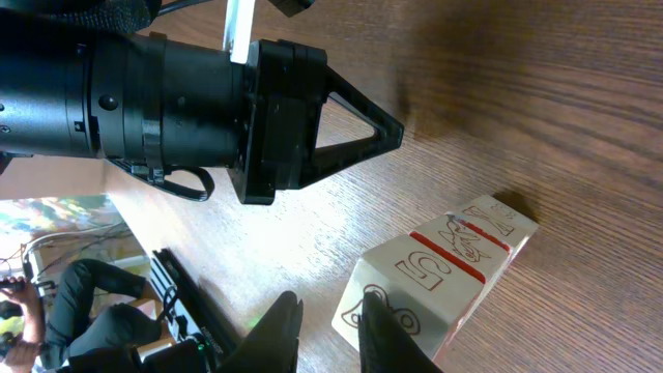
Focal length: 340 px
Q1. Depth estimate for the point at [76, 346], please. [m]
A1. approx. 1.333 metres

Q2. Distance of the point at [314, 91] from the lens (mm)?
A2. approx. 137 millimetres

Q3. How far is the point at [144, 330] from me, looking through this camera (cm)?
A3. approx. 135.0 centimetres

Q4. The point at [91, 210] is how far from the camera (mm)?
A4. approx. 2231 millimetres

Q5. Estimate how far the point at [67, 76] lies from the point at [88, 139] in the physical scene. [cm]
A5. approx. 2.4 centimetres

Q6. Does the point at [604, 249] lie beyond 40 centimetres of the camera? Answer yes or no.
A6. no

